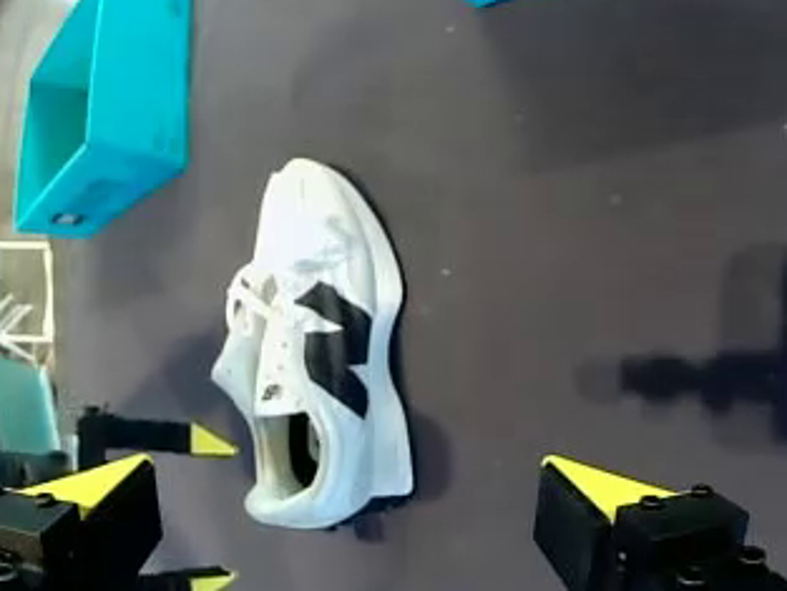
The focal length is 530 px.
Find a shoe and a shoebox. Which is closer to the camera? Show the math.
Shoe: at (310, 310), depth ≈ 37.2 cm
Shoebox: at (104, 106), depth ≈ 54.5 cm
Comparison: 37.2 < 54.5
Answer: shoe
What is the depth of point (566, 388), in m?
0.32
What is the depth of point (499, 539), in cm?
33.8
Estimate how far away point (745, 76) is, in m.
0.24
